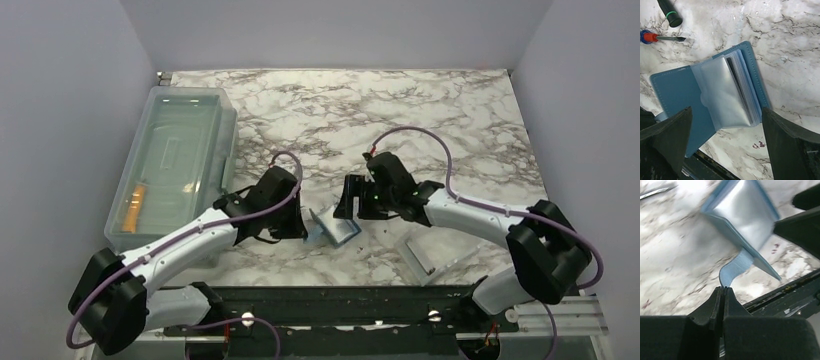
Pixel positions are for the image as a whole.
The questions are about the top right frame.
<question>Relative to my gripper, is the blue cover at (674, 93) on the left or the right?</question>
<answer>Confirmed: left.</answer>
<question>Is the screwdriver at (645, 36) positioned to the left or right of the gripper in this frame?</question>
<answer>From what I can see, left.</answer>
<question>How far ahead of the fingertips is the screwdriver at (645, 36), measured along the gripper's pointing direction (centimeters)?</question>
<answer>The screwdriver at (645, 36): 14.6 cm.</answer>
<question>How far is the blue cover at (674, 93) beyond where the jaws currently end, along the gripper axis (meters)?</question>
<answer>0.030 m along the approach axis.</answer>
